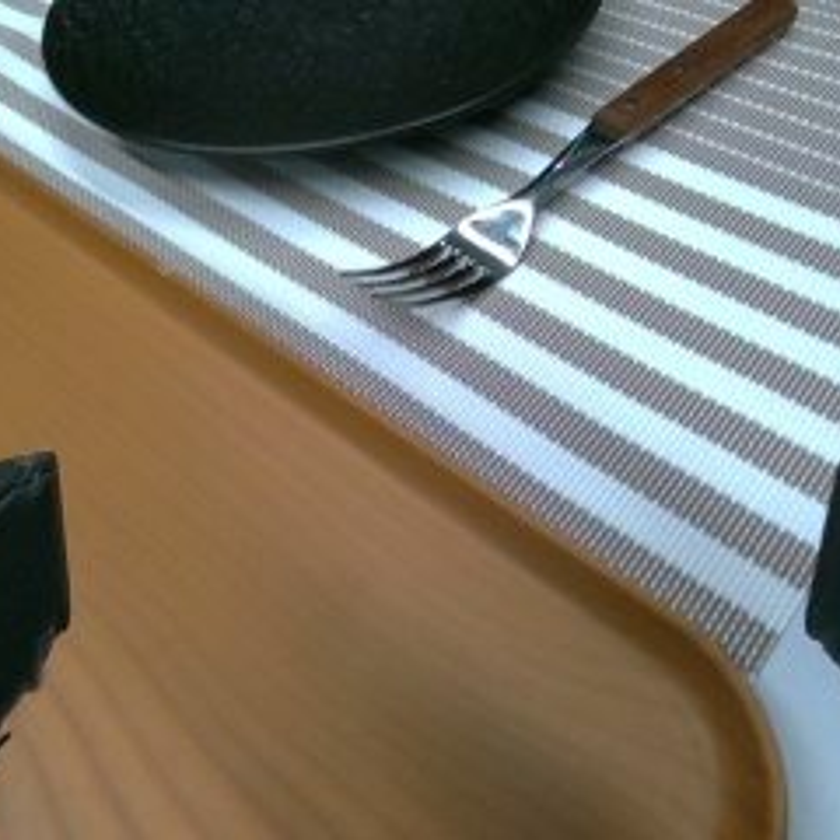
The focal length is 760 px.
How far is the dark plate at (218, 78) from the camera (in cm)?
26.1
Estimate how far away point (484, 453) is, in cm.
18.8
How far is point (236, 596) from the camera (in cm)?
17.0
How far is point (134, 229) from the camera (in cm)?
24.9
